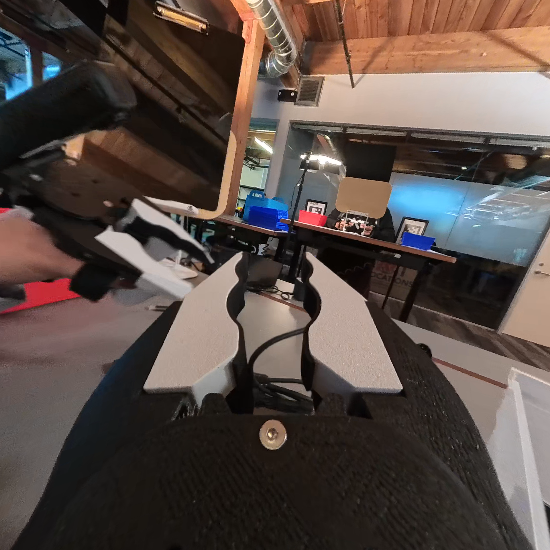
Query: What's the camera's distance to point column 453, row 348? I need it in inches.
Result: 20
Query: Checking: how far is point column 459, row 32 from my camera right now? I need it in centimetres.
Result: 275
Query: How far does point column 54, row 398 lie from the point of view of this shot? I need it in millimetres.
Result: 205
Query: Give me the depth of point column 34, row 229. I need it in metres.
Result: 0.18
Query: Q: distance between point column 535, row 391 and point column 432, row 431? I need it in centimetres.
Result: 28
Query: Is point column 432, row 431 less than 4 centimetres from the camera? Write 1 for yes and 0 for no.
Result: 0
